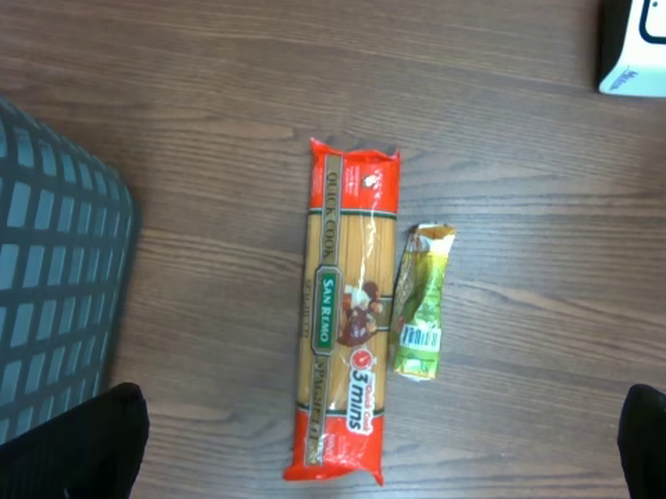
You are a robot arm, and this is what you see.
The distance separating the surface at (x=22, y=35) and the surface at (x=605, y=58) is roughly 57.9 cm.
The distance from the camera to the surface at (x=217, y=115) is 46.1 cm.
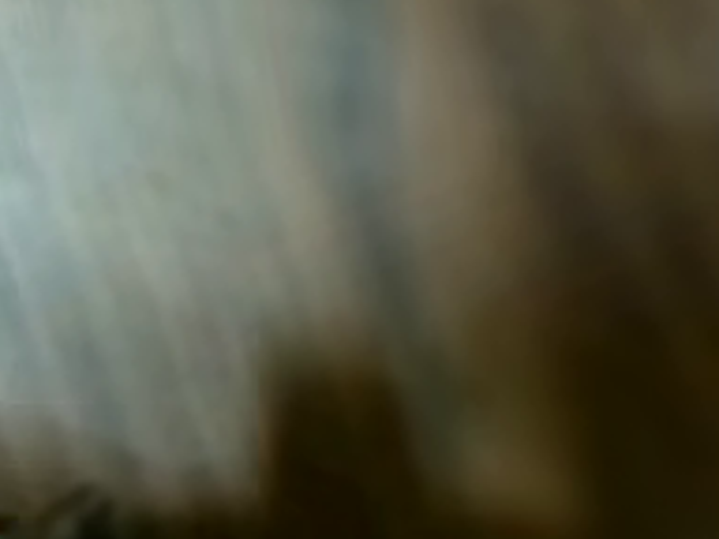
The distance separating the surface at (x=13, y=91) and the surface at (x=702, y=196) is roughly 6.1 cm.
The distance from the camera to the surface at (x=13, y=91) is 11.0 cm.
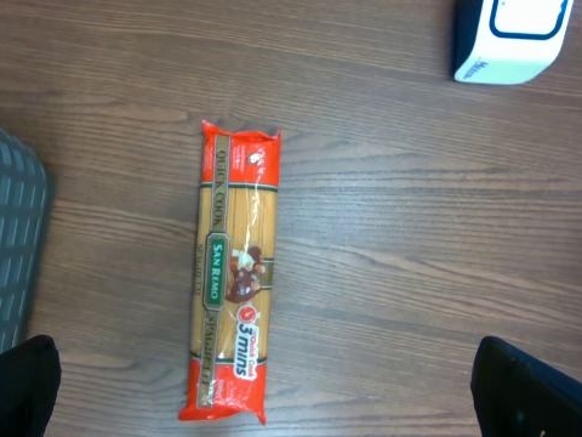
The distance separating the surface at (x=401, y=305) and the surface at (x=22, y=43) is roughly 53.0 cm.
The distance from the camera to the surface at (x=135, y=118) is 43.7 cm.
